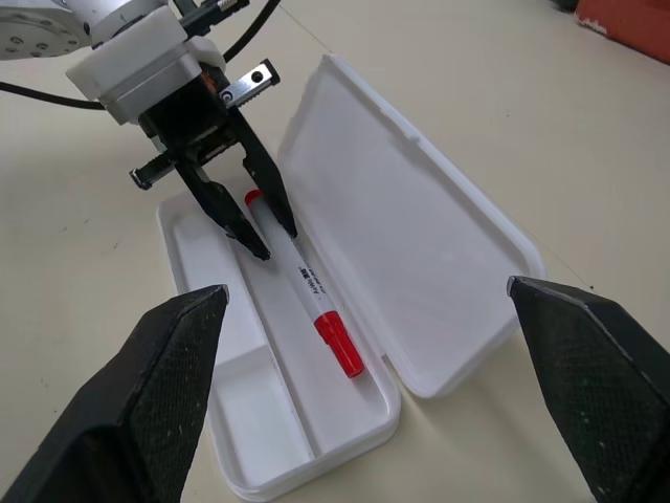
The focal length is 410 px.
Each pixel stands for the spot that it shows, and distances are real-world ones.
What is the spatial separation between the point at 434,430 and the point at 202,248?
0.170 metres

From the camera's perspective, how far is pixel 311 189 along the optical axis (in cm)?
27.7

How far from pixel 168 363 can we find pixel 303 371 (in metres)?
0.153

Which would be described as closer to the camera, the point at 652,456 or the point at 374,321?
the point at 652,456

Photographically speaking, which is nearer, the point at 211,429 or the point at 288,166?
the point at 211,429

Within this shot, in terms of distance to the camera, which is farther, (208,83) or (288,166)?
(288,166)

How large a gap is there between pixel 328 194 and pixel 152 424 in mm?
213

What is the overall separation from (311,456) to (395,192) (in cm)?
13.4

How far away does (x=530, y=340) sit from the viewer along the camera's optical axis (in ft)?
0.305

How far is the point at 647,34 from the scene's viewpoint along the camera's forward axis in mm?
450

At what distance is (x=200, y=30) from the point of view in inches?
7.13

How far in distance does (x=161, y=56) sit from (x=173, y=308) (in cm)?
12.8

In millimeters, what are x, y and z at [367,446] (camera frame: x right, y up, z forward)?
(18, -91, 191)

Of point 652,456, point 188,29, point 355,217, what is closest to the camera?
point 652,456

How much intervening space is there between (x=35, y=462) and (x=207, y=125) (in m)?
0.183

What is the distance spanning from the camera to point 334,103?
0.258 m

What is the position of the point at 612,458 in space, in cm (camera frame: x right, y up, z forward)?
(4.5, -3.3, 6.6)

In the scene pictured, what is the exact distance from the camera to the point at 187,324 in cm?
7.7

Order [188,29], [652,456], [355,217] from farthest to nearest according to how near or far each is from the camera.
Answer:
[355,217], [188,29], [652,456]

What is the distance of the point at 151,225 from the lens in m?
0.277

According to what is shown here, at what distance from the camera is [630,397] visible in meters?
0.062

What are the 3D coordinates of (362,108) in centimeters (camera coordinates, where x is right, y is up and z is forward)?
(1.9, 8.1, 23.5)

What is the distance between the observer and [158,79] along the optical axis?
6.63 inches
